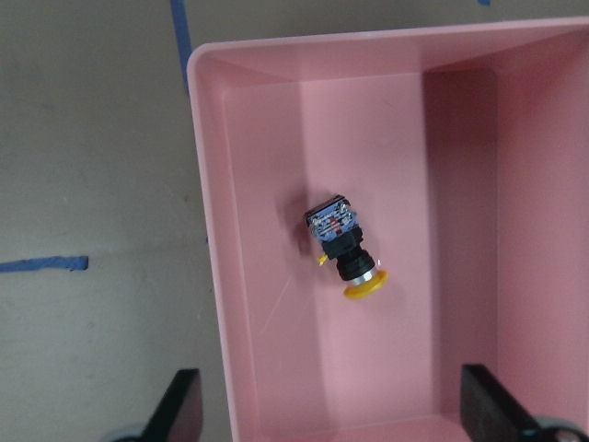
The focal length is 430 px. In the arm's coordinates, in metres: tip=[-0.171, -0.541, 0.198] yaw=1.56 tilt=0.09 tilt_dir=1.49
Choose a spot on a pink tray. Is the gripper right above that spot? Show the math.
Pink tray: pixel (451, 131)
Where the gripper would land: (290, 267)
Gap right in the picture ≈ 0.132 m
Gap up in the picture ≈ 0.107 m
Picture right, in the arm's axes = (cos(yaw), sin(yaw)) = (cos(1.56), sin(1.56)) = (0.011, 1.000)
Picture up, in the arm's axes = (-sin(yaw), cos(yaw)) = (-1.000, 0.011)
Move = gap right * picture right + gap up * picture up = 0.132 * (0.011, 1.000) + 0.107 * (-1.000, 0.011) = (-0.106, 0.133) m
New position = tip + move = (-0.171, -0.541) + (-0.106, 0.133) = (-0.277, -0.408) m
Distance to move = sqrt((-0.106)^2 + 0.133^2) = 0.170 m
Lined up (within 0.02 m)? 0.170 >= 0.02, so no
